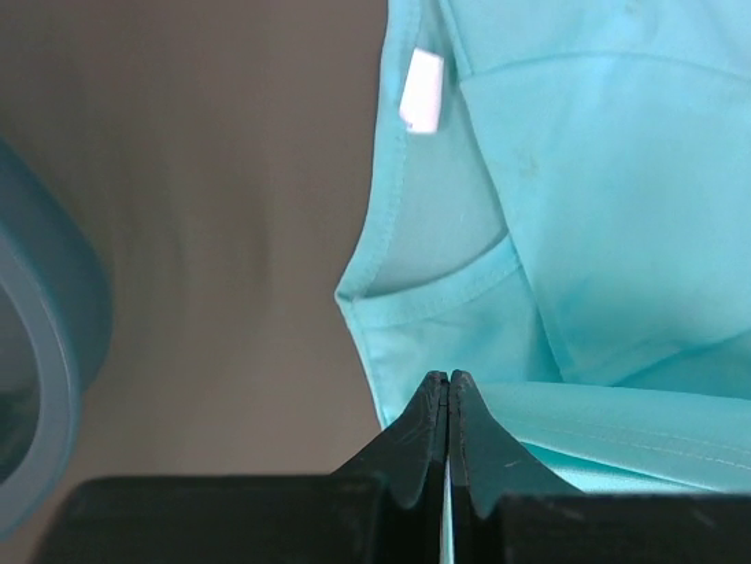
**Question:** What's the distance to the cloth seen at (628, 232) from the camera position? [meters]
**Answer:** 0.213

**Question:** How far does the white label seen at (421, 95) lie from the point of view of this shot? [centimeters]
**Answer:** 19.8

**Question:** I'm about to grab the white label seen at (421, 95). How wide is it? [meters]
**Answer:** 0.014

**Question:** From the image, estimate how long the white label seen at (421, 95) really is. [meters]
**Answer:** 0.029

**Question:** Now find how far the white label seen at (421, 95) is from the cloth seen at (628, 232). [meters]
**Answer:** 0.096

